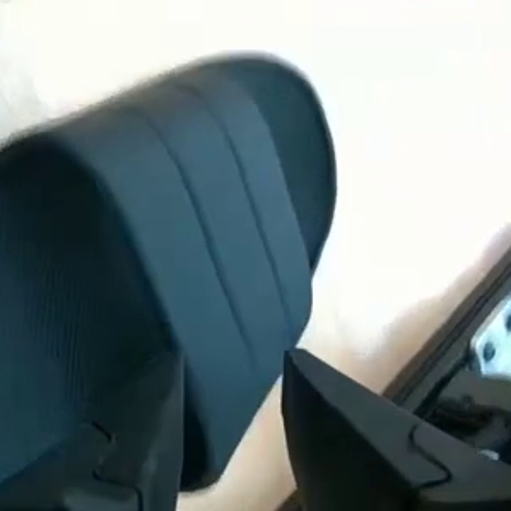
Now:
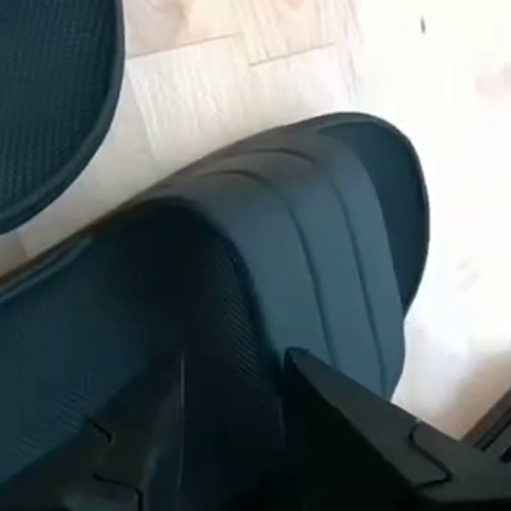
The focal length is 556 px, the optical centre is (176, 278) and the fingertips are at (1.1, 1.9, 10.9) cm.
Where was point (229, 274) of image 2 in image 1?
[111, 220]
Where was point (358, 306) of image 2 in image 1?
[257, 255]
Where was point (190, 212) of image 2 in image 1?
[60, 151]
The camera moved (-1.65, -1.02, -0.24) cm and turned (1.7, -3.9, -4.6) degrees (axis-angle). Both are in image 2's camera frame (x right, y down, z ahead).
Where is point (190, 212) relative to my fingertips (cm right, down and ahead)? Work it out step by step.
Match in image 1: (60, 151)
Lens distortion: small
Without the rotation = (60, 151) rotated by (-1.7, 3.9, 4.6) degrees = (109, 162)
Shift in x = 109 − 190 = -81 px
Pixels from centre = 109 − 176 = -67 px
Depth = (focal length × move right − pixels from centre × move ahead) ÷ shift = (556 × (-1.65) − (-67) × (-0.24)) ÷ (-81) = (-917.4 − 16.08) ÷ (-81) = -933.48 ÷ (-81) = 11.5 cm
Right of the camera = (x − centre x) × depth ÷ focal length = (190 − 176) × 11.5 ÷ 556 = 0.3 cm
Down from the camera = (y − centre y) × depth ÷ focal length = (212 − 278) × 11.5 ÷ 556 = -1.4 cm
Offset = (right, down, depth) − fingertips = (0.3, -1.4, 11.5) − (1.1, 1.9, 10.9) = (-0.8, -3.3, 0.6) cm
Between the fingers? no
